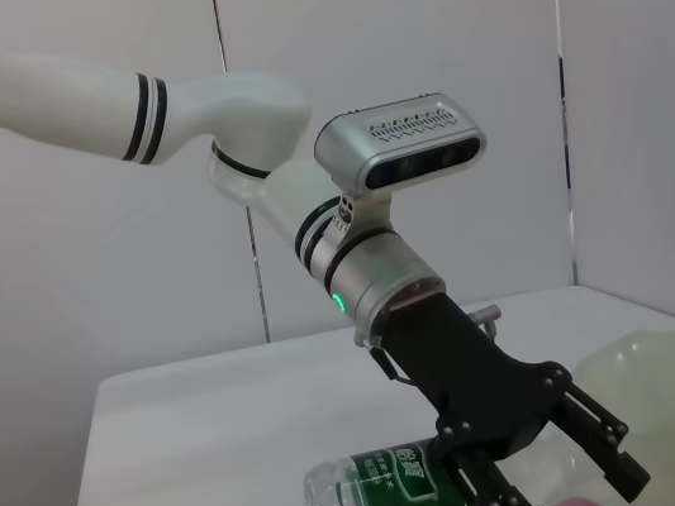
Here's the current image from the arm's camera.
**Question:** Can you tell how far the spot at (542, 196) is from the camera? Measure in meters.
**Answer:** around 0.933 metres

**Question:** Estimate the distance between the camera and the spot at (333, 113). Measure in meters.
**Answer:** around 0.863 metres

**Question:** Please tell me whether the spot at (486, 275) or the spot at (417, 450) is farther from the camera.
**Answer:** the spot at (486, 275)

